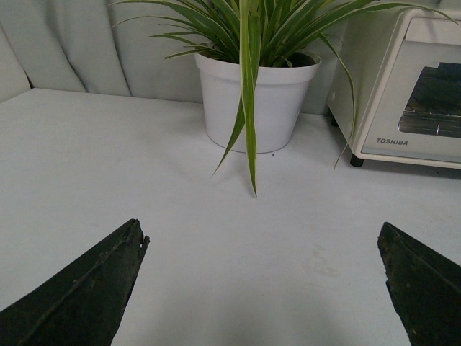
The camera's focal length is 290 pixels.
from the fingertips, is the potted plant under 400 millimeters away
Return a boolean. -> true
